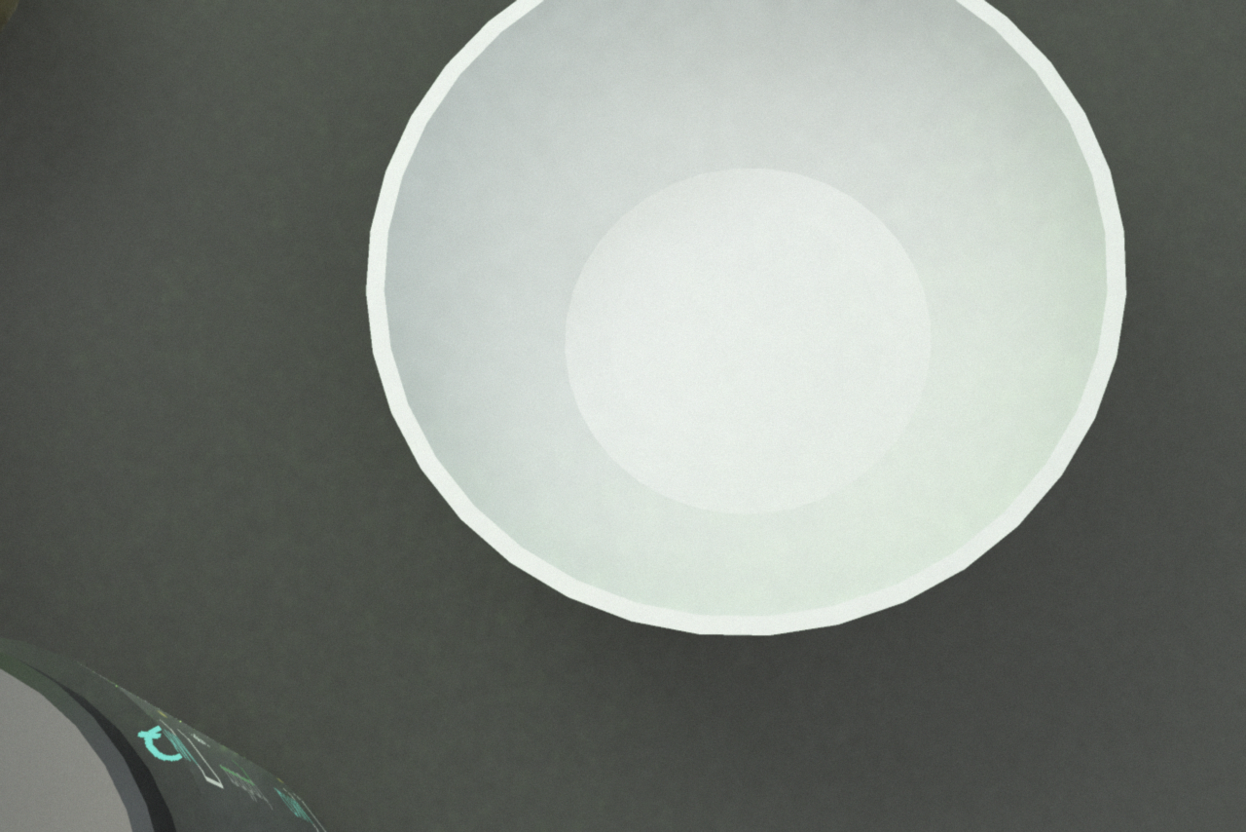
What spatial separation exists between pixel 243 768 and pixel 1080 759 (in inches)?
5.59

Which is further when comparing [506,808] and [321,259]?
[321,259]

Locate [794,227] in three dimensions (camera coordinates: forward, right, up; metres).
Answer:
(0.398, 0.032, 0.035)

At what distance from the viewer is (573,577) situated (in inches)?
13.52

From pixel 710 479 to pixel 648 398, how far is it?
1.9cm

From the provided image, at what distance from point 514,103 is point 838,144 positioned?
0.199ft

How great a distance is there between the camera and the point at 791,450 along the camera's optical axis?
385mm

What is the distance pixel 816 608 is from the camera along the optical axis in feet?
1.110

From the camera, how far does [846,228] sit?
0.397 m

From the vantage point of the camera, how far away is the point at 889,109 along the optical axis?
0.389 m

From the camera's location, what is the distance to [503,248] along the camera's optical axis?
38.9 centimetres

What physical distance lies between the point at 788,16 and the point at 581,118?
0.137 feet

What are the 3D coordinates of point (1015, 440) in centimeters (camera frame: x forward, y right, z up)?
(36.1, 6.6, -0.4)

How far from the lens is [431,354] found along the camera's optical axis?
14.56 inches

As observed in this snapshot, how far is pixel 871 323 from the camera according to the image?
39.1 centimetres

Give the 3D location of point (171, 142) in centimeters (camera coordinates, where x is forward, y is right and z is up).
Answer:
(41.8, -8.7, 5.3)

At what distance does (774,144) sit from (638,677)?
0.333ft

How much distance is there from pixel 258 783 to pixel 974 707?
0.124m

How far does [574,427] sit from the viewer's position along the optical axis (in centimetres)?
38.7
